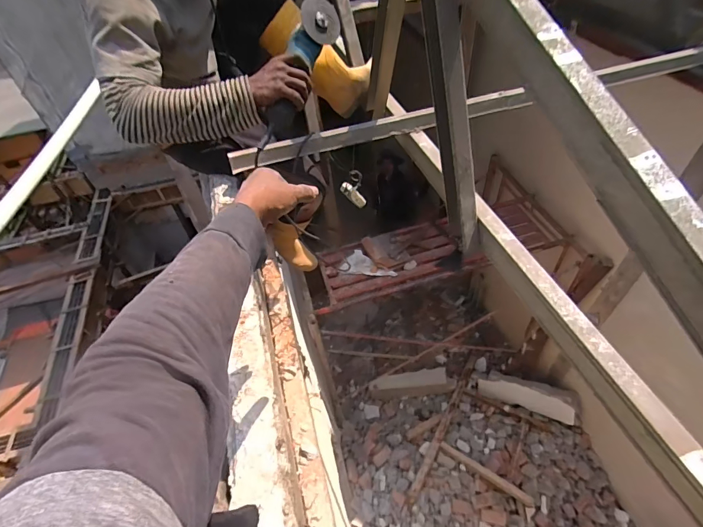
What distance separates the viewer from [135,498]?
17.7cm

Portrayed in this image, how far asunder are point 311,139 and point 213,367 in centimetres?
88.1

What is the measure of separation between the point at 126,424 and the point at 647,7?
7.353 ft

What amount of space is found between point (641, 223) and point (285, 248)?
1.15m

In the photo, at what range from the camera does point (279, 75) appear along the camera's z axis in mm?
755

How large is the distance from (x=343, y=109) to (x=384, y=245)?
1360 millimetres

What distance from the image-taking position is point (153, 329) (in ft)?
0.90

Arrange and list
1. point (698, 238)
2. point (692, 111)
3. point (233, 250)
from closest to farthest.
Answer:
point (233, 250), point (698, 238), point (692, 111)

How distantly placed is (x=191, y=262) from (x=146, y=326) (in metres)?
0.08

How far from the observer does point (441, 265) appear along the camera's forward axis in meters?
2.52

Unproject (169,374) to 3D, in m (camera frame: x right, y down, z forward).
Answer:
(-0.123, 0.075, 0.264)

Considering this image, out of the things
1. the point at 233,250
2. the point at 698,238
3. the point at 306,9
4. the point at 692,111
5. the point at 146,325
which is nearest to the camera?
the point at 146,325

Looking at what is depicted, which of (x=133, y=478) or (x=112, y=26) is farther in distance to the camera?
(x=112, y=26)

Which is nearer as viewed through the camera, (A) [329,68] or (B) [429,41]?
(B) [429,41]

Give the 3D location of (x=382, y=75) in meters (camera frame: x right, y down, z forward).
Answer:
(0.085, -0.520, 1.080)

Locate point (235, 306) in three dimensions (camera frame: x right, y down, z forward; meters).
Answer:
(-0.105, 0.039, 0.353)

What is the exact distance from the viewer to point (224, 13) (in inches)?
42.06

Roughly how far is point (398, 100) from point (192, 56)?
59.1cm

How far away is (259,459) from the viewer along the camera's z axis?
2.074 ft

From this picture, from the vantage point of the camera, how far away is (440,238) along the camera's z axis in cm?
252.0

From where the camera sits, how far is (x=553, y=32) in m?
0.55

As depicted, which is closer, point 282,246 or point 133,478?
point 133,478

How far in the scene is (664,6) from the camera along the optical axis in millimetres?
1518
